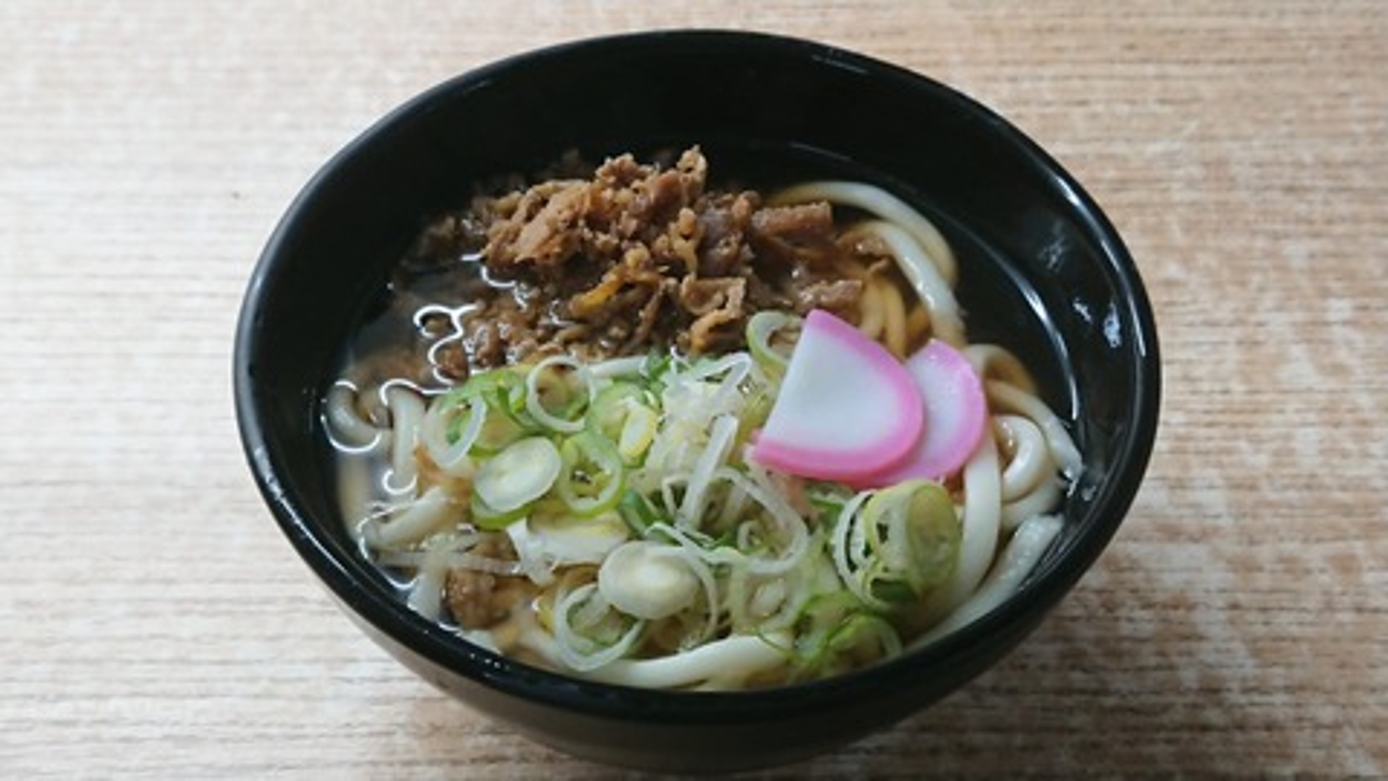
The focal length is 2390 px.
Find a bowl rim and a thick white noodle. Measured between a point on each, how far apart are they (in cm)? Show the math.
Bowl rim: pixel (666, 698), depth ≈ 39.3 cm
Thick white noodle: pixel (701, 663), depth ≈ 43.2 cm
Gap across the image ≈ 0.6 cm
Depth gap = 43.2 - 39.3 = 3.9 cm
Distance = √(gap across the image² + depth gap²) = √(0.6² + 3.9²) = 3.9 cm
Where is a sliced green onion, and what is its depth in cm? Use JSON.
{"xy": [519, 475], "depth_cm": 45.1}
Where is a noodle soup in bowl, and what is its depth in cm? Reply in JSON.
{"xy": [698, 389], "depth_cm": 46.2}
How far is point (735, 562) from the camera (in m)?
0.435
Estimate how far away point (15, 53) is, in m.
0.621
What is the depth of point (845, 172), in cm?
53.0
